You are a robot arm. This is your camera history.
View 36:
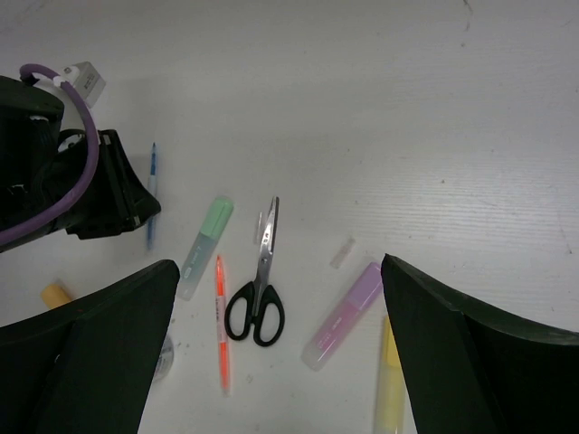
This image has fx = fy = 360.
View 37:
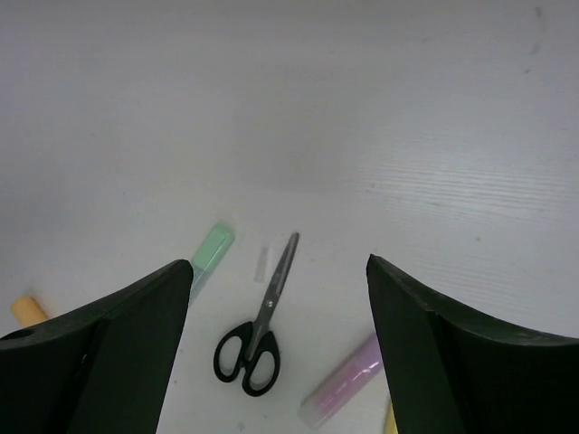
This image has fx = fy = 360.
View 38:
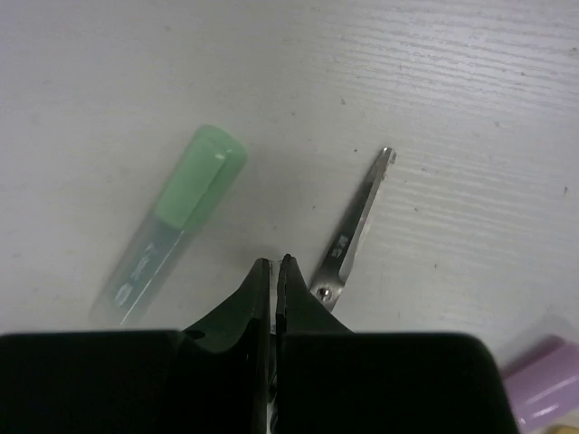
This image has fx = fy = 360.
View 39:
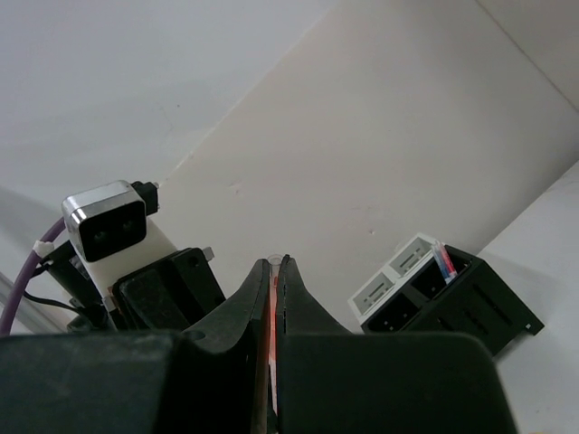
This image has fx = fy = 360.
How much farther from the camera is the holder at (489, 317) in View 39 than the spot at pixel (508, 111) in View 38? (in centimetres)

32.3 centimetres

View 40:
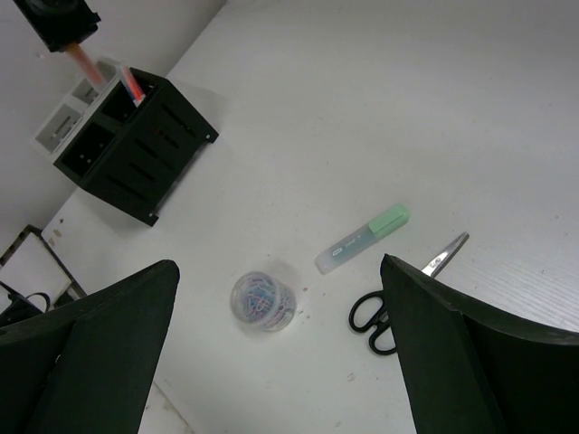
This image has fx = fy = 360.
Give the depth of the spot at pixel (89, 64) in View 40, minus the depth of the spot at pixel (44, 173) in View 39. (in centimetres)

-19.3 centimetres

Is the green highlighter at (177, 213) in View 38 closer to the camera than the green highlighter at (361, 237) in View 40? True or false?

true

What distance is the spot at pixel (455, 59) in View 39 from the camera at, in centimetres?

69.9 centimetres

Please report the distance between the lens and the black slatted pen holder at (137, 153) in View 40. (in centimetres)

49.6 centimetres

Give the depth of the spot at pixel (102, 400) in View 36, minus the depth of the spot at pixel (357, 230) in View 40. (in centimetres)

-32.4 centimetres

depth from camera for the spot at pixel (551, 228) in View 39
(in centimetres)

60.0 centimetres

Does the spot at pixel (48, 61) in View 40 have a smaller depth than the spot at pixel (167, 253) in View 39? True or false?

false

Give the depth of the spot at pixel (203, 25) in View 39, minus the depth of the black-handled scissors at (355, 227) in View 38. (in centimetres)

54.6 centimetres

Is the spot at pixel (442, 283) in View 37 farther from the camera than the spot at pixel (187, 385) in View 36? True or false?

false

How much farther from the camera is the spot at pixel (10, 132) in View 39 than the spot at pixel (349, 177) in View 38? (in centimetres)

57.7 centimetres

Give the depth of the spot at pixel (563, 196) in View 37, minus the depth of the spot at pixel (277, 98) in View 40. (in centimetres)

-28.0 centimetres

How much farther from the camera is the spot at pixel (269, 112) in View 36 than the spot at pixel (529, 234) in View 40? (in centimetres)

7.0 centimetres

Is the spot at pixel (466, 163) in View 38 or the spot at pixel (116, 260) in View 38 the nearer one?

the spot at pixel (466, 163) in View 38

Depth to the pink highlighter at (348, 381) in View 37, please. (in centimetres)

31.0 centimetres

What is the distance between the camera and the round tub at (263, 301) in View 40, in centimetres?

38.1 centimetres

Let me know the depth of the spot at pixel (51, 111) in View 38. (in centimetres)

16.1 centimetres

